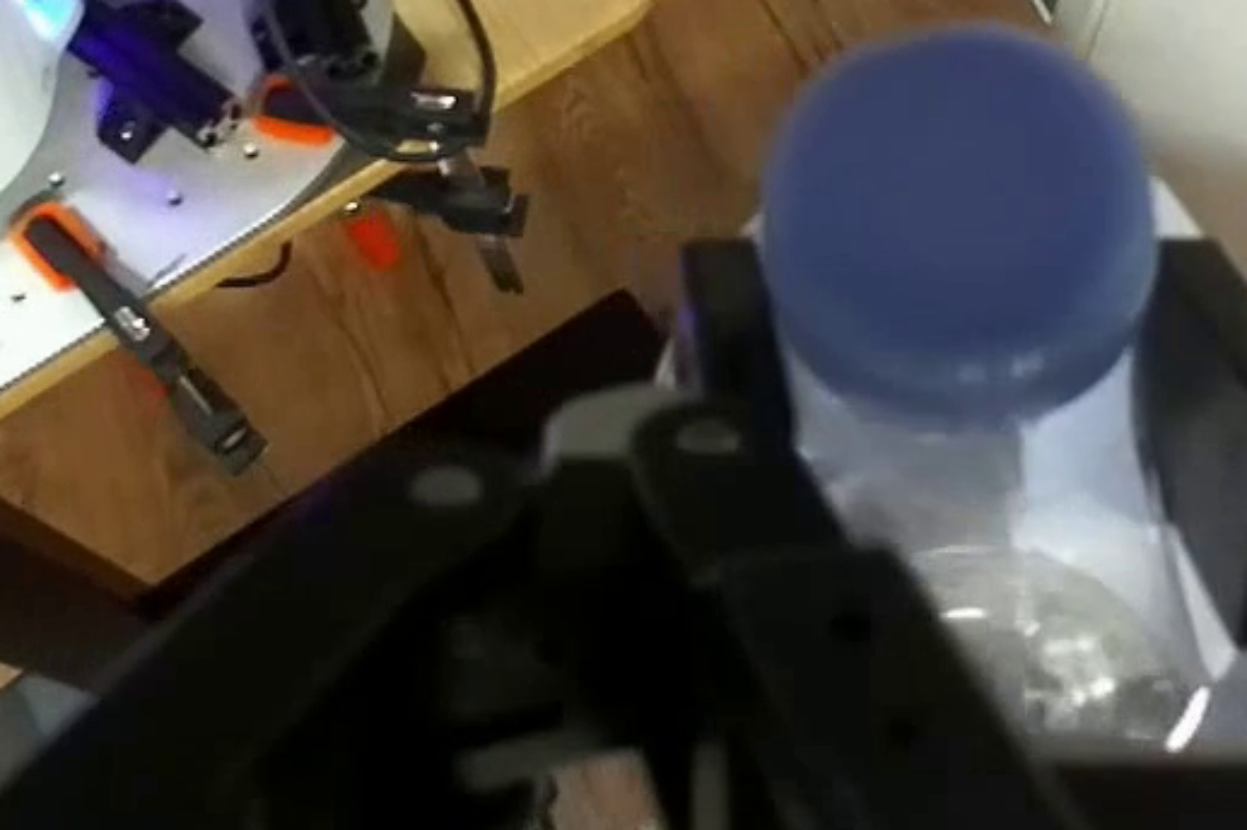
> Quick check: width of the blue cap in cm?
3.3 centimeters
